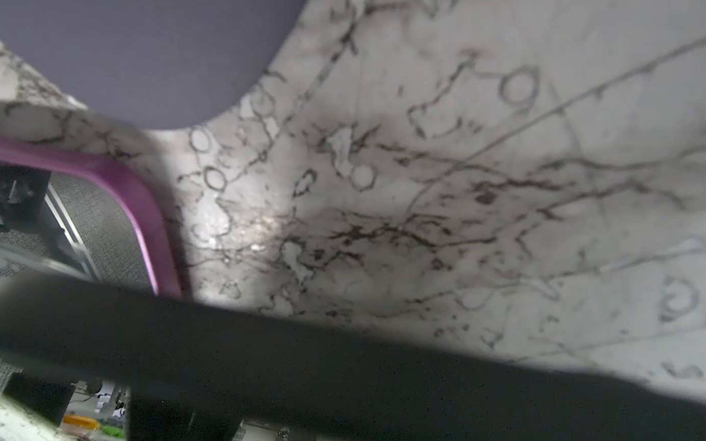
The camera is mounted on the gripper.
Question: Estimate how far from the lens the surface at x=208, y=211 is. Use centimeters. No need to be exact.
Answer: About 8cm

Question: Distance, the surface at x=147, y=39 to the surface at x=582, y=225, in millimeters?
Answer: About 81mm

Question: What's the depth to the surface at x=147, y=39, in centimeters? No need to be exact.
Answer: About 6cm

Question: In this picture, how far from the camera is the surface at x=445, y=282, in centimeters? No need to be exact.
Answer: About 7cm

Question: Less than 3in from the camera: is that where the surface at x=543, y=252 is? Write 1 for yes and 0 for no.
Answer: 1

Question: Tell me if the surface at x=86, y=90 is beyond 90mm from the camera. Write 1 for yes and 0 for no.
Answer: 0

